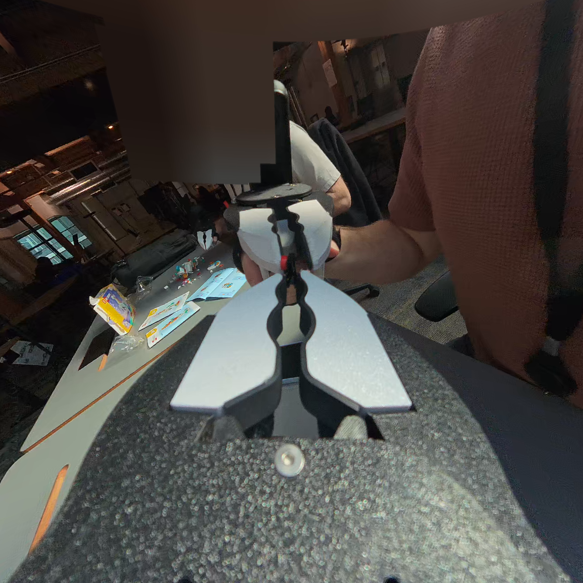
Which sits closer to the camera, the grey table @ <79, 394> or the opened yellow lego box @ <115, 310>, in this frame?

the grey table

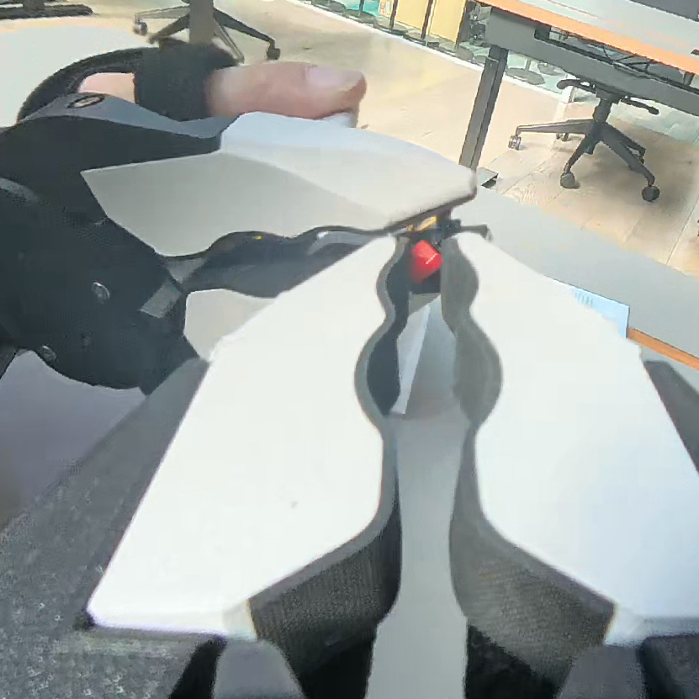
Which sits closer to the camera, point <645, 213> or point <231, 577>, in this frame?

point <231, 577>

